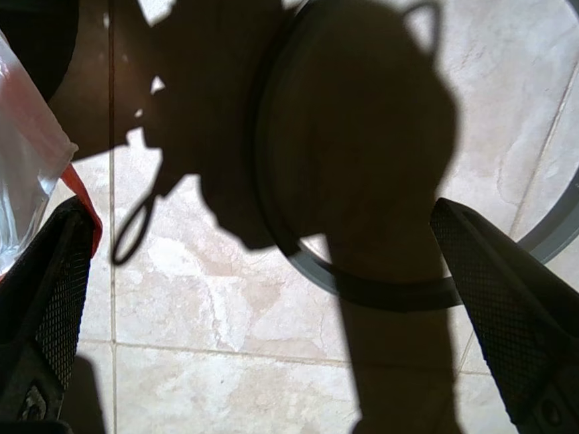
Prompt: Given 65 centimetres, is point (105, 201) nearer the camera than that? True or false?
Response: True

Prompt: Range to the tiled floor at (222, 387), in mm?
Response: ~382 millimetres

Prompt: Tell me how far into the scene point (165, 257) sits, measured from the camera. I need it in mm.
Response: ~327 millimetres

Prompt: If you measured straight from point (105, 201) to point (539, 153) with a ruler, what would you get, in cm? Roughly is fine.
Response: ~32 centimetres

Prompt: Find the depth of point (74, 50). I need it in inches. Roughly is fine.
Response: ~10 inches

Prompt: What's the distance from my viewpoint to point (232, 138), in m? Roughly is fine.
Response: ~0.30 metres

